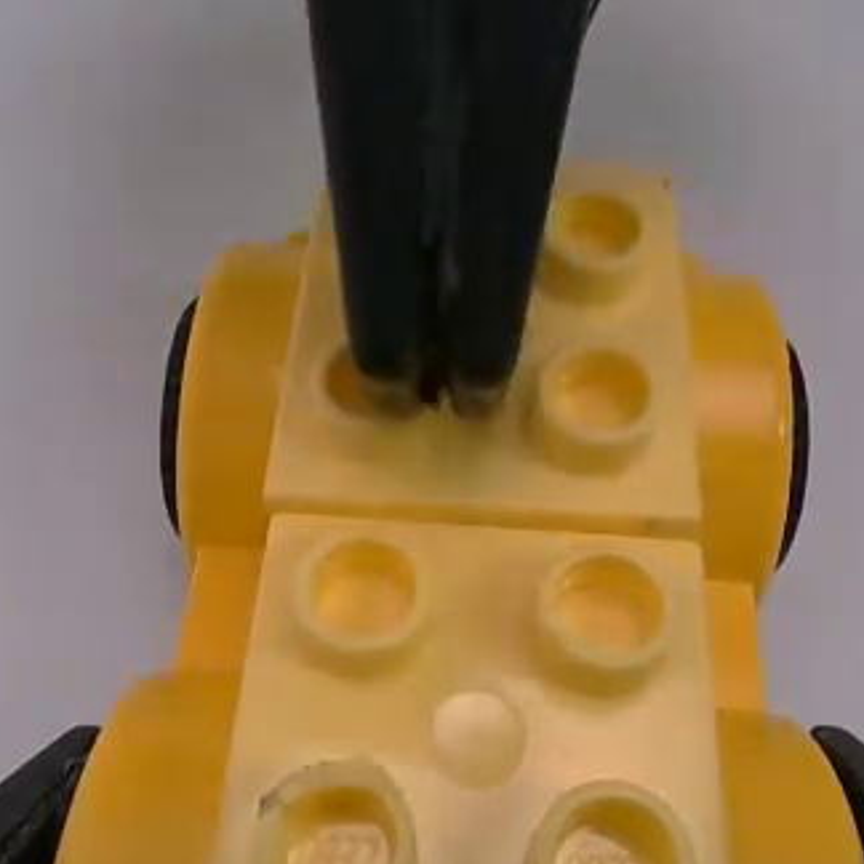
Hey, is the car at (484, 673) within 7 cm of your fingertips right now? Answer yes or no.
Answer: Yes.
